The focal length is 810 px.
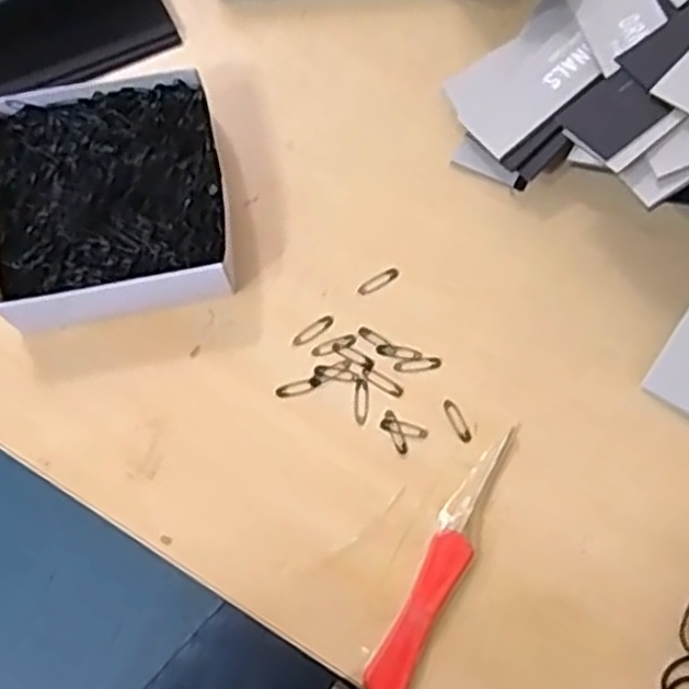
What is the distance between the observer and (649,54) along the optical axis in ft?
1.076

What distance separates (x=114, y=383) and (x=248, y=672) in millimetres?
226

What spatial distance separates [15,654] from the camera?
991 mm

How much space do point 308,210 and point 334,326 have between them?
6.0cm

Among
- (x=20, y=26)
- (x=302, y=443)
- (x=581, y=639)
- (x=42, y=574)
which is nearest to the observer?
(x=581, y=639)

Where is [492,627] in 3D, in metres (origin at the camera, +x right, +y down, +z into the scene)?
(0.056, 0.106, 0.303)

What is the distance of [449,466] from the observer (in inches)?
12.76

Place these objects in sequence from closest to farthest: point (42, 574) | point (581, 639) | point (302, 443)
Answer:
point (581, 639)
point (302, 443)
point (42, 574)

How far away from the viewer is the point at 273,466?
0.329m

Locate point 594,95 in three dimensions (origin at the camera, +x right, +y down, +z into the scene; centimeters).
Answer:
(10.4, -10.3, 33.6)

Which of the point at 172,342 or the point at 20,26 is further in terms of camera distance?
the point at 20,26

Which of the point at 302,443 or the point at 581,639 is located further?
the point at 302,443

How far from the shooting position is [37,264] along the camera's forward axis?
0.338m

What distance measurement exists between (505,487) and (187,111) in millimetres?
213

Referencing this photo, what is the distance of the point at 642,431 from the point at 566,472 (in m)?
0.035

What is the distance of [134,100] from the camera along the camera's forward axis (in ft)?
1.203

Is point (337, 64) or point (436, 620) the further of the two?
point (337, 64)

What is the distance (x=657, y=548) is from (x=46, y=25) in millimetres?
361

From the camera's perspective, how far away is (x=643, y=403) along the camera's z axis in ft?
1.078

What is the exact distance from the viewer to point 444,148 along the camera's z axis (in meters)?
0.378

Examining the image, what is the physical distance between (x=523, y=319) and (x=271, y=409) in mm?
113

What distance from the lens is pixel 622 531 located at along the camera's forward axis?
0.314 meters

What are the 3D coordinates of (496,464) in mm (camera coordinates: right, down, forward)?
(61, 48, 323)
